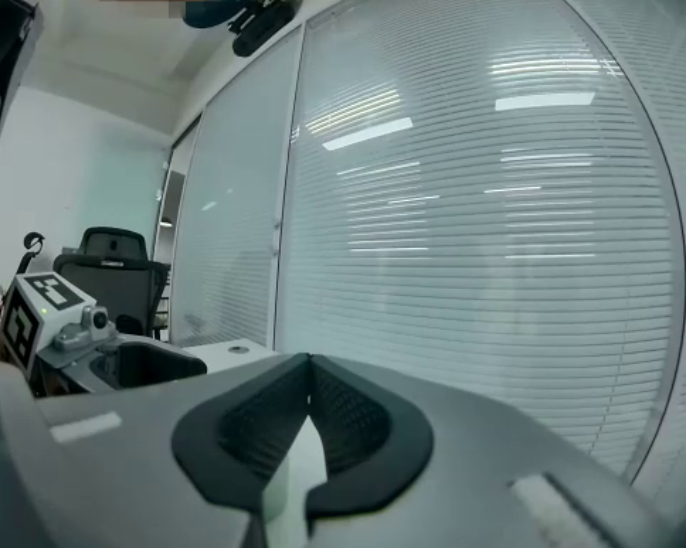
### Can you tell me which is farther away, the office chair at (116, 252) or the point at (201, 95)?
The point at (201, 95) lies farther out.

### Camera distance of the point at (152, 370)?
The point at (152, 370) sits about 17.1 centimetres away.

### Checking: how far is the point at (313, 343) from my camera right now?
Around 62.3 centimetres.

### If I'm looking through this camera, how far away is the point at (301, 61)?
Approximately 70.5 centimetres.

### What's the distance between the point at (152, 370) and the office chair at (116, 252)?
My estimate is 92.2 centimetres.

### Report the depth value at the point at (367, 257).
I'd say 55.7 centimetres.

### I'd like the distance from the camera to the point at (502, 255).
Somewhere near 40.8 centimetres.

### Distance between the point at (502, 255) and the point at (201, 95) please
I get 248.4 centimetres.

